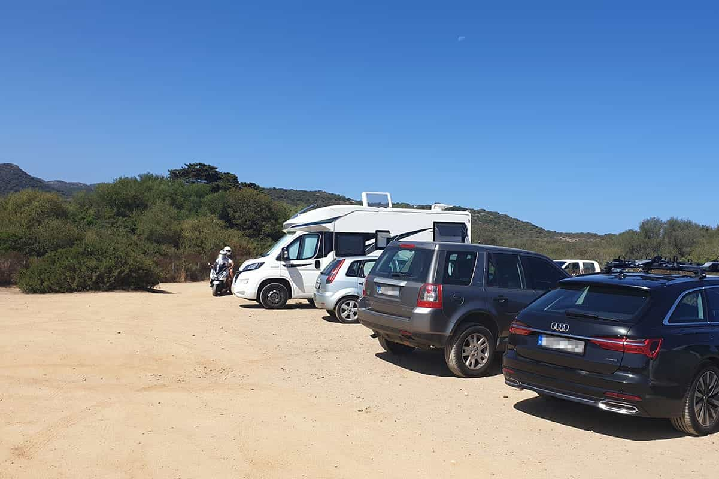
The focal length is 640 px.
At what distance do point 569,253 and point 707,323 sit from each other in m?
31.4

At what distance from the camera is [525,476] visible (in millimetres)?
5293

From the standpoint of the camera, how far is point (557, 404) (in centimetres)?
770

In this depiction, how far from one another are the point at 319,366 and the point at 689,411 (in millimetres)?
5095

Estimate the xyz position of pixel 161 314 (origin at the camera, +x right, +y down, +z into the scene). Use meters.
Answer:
(-4.68, 1.76, 15.03)

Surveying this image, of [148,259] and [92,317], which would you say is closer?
[92,317]

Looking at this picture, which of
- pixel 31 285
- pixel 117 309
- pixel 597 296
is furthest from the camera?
pixel 31 285

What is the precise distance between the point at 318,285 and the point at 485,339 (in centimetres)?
608

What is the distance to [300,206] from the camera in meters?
63.6

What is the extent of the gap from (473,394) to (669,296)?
274 centimetres

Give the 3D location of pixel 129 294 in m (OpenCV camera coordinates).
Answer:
(-7.00, 1.66, 19.33)

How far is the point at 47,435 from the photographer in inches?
231

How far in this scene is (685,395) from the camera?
20.7ft

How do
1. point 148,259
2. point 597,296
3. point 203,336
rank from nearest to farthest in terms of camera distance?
point 597,296 < point 203,336 < point 148,259

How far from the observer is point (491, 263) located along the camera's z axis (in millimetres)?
9609

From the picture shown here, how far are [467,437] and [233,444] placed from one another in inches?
89.7

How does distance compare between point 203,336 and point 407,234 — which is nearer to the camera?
point 203,336

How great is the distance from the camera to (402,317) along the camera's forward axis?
9.12 m

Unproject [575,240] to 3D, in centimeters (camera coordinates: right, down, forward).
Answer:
(1992, 14, 5884)

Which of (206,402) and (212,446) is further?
(206,402)

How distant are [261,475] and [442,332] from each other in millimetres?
4207

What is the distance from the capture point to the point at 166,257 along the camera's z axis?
2998 centimetres

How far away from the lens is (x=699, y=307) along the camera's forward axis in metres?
6.80
